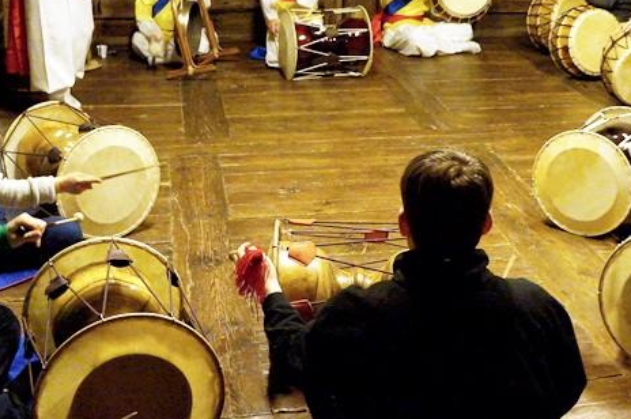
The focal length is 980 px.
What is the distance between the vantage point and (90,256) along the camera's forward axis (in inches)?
120

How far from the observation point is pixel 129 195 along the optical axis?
4.26 m

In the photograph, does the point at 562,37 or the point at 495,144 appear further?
the point at 562,37

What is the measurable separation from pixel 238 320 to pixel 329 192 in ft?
4.22

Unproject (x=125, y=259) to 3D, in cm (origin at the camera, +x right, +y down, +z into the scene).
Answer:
(-53, 14, 285)

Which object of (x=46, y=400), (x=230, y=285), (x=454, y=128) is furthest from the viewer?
(x=454, y=128)

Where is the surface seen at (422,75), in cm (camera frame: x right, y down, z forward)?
(77, -97, 703)

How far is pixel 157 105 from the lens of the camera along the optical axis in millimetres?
6238

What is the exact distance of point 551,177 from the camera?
4309mm

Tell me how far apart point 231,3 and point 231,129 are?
254 cm

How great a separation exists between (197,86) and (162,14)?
0.91 metres

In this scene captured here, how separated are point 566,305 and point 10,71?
147 inches

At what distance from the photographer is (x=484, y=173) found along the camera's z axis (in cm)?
196

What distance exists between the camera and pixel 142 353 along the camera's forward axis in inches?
100

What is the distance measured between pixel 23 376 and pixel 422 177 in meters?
1.57

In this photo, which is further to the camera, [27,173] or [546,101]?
[546,101]

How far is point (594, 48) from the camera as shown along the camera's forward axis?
22.2ft

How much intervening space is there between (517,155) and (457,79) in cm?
171

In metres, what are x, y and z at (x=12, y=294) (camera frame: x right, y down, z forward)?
(-1.12, 0.31, 3.80)

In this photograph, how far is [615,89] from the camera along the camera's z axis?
20.1 ft

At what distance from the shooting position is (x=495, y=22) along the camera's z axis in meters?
8.38

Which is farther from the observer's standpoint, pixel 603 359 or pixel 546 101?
pixel 546 101

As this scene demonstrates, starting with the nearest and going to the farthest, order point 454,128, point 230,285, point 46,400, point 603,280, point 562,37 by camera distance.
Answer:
point 46,400 < point 603,280 < point 230,285 < point 454,128 < point 562,37
